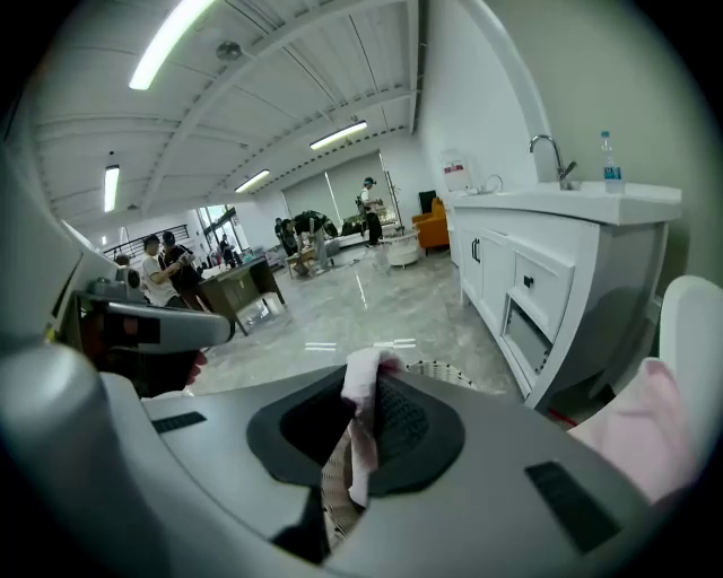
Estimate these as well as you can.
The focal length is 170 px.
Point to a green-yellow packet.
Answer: can't see any green-yellow packet
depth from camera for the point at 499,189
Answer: 29 inches
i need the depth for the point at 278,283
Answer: 141 inches
